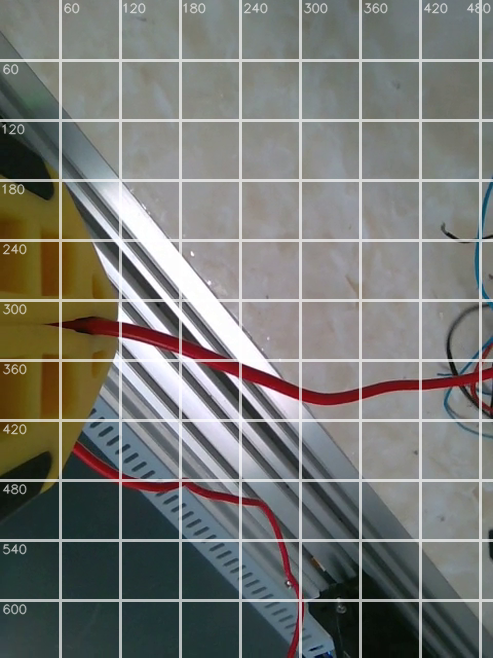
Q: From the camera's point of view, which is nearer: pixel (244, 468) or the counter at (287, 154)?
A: counter at (287, 154)
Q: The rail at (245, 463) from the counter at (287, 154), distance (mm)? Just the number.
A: 246
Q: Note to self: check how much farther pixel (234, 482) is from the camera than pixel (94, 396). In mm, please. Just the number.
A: 276
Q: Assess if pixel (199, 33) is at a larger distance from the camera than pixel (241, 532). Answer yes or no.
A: No
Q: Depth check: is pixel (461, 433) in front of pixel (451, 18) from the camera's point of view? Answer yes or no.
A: No
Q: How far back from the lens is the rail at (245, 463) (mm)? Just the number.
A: 346
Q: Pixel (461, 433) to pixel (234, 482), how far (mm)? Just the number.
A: 191
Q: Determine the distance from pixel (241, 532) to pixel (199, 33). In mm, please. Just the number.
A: 396
